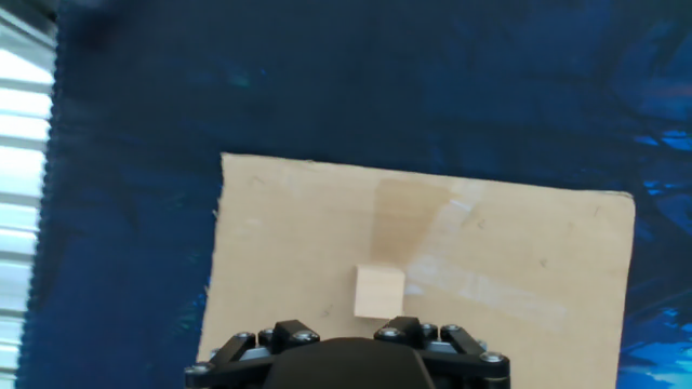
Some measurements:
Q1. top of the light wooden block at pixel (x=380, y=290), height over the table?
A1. Measured up from the table, the highest point of the light wooden block at pixel (x=380, y=290) is at 37 millimeters.

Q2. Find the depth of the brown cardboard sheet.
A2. The z-distance from the camera to the brown cardboard sheet is 347 millimeters.

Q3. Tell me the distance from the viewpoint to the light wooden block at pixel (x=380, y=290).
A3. The camera is separated from the light wooden block at pixel (x=380, y=290) by 309 millimeters.

